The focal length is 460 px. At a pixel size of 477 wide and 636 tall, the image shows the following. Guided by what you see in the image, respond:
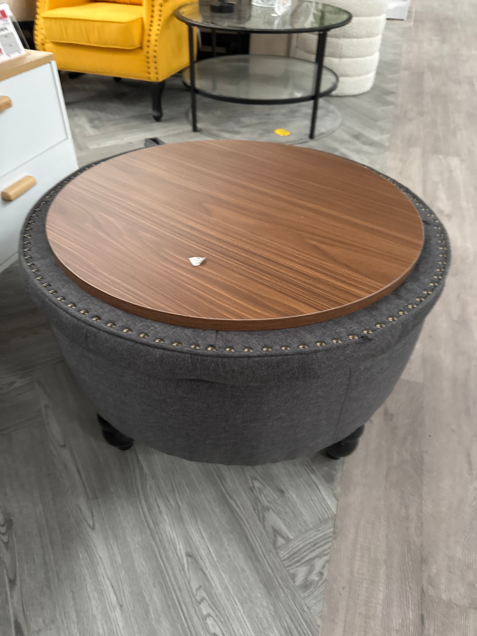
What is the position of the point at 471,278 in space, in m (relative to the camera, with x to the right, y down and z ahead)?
(0.81, -0.14, 1.61)

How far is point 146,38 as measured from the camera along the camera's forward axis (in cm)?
233

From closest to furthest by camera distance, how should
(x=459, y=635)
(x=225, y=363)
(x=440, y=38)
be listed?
(x=225, y=363) < (x=459, y=635) < (x=440, y=38)

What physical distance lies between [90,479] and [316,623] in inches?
21.0

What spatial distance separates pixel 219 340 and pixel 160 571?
0.51 m

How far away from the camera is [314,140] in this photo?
243 cm

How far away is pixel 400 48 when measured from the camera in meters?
3.96

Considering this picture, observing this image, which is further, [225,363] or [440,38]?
[440,38]

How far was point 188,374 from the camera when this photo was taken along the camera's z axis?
68 centimetres

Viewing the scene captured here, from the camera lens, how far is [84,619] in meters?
0.81

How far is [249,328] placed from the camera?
2.24 feet

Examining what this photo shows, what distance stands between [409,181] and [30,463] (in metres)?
1.93

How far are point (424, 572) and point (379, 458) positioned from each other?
25 cm

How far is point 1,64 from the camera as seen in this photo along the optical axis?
1.17 meters

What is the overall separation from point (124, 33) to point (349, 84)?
1416 millimetres

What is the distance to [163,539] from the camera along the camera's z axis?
92 cm

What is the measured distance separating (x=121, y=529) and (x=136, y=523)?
30mm

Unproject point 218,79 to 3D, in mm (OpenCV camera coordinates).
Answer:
(-114, -1333, 2588)

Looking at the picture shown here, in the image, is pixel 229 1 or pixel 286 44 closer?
pixel 229 1

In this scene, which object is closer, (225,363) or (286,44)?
(225,363)

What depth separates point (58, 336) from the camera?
0.86 meters

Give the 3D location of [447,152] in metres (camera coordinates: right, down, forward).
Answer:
(1.09, -0.86, 2.41)

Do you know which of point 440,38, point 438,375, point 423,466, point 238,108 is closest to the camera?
point 423,466
